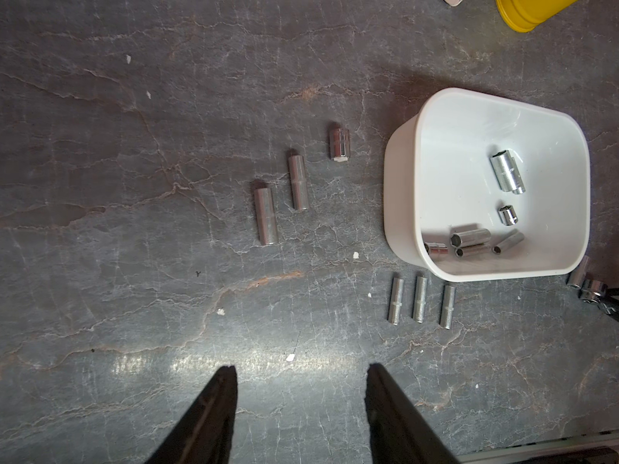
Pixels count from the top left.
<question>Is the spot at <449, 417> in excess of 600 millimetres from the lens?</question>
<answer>No.</answer>
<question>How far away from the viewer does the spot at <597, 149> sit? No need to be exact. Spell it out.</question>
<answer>Four hundred twenty-seven millimetres.</answer>
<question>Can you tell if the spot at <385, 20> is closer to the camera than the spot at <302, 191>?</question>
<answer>No.</answer>
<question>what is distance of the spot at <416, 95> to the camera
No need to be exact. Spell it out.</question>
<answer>Three hundred five millimetres.</answer>
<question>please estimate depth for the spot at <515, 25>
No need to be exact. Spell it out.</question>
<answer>Three hundred fifty-five millimetres.</answer>
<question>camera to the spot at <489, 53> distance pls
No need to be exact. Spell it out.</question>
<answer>Three hundred forty-six millimetres.</answer>
